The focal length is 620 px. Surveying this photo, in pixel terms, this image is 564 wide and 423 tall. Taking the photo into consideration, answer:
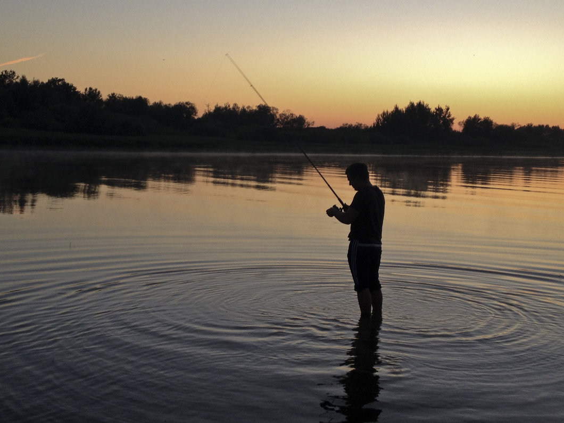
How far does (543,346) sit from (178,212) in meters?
12.1

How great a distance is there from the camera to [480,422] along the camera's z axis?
181 inches

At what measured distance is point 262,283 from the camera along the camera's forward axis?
897 centimetres

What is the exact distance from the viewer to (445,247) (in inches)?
493

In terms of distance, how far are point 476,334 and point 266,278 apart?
11.7ft

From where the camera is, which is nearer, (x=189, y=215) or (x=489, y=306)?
(x=489, y=306)

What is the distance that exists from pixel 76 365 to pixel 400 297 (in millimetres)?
4425

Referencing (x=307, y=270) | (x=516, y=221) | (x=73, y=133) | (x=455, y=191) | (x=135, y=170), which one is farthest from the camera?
(x=73, y=133)

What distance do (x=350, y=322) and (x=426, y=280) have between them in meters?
2.78

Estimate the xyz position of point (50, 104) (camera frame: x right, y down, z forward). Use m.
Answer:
(-29.88, -13.82, 80.30)

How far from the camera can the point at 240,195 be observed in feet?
72.7

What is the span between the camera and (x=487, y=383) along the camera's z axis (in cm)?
530

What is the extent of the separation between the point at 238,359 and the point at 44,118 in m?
73.9

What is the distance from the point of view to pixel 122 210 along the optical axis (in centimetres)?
1685

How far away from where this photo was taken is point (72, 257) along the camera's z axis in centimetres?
1047

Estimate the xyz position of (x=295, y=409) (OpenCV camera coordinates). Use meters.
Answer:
(0.10, 1.52, 4.75)

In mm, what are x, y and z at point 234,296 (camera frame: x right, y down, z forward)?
(-624, 1116, 8117)

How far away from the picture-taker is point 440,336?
6535 millimetres

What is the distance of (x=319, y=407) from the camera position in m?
4.79

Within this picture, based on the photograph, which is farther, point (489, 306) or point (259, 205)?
point (259, 205)

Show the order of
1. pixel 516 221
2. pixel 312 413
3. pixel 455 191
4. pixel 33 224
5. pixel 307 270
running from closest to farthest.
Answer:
pixel 312 413
pixel 307 270
pixel 33 224
pixel 516 221
pixel 455 191

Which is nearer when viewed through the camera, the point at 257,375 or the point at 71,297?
the point at 257,375

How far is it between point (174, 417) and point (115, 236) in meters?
8.54
